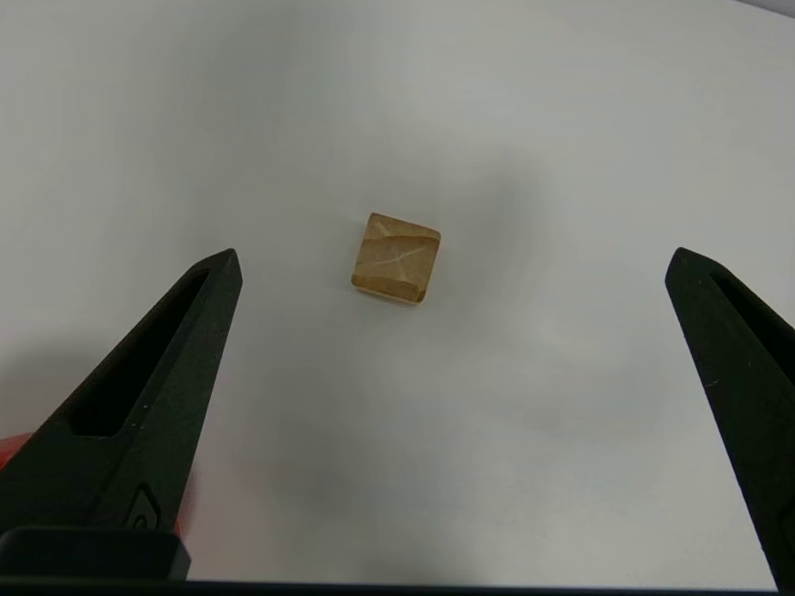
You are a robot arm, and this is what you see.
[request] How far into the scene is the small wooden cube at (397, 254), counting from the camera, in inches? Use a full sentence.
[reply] The camera is separated from the small wooden cube at (397, 254) by 7.1 in.
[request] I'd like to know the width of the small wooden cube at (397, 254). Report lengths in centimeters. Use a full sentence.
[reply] The small wooden cube at (397, 254) measures 2.4 cm across.
